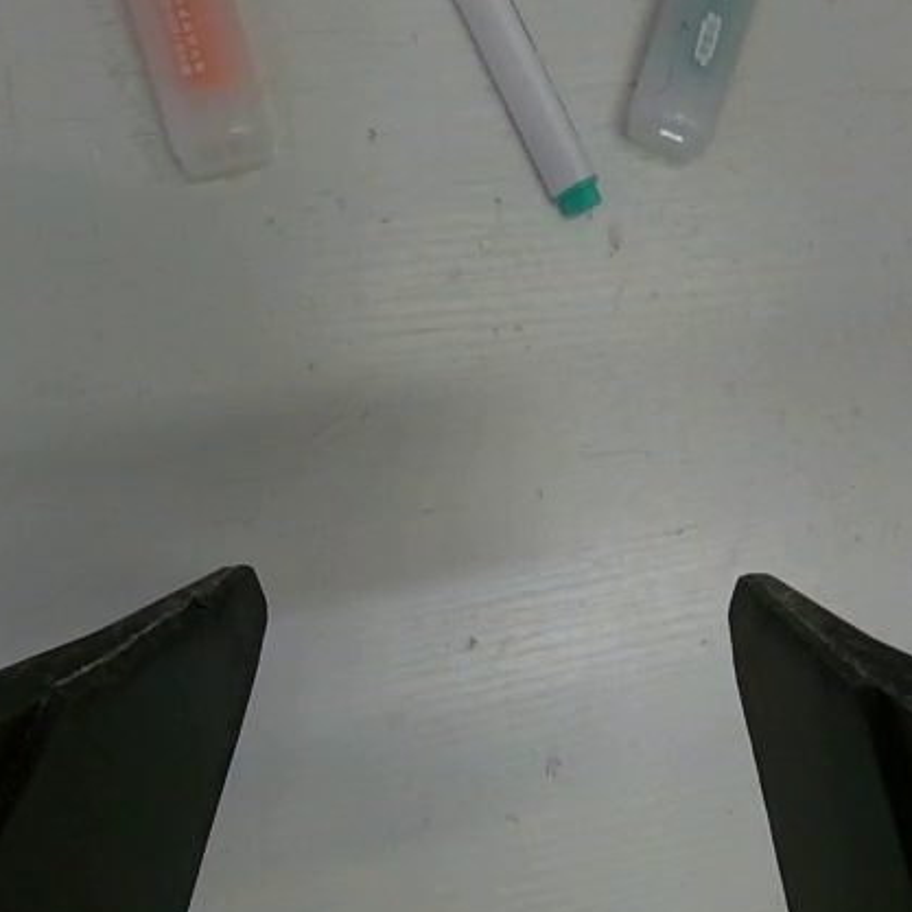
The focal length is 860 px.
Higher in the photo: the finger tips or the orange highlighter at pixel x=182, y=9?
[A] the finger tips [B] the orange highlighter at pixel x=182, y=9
[B]
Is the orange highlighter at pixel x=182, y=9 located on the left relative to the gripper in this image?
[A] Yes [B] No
[A]
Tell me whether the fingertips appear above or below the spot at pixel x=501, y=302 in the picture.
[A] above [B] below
[B]
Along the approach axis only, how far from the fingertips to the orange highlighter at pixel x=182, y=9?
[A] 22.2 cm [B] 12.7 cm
[B]
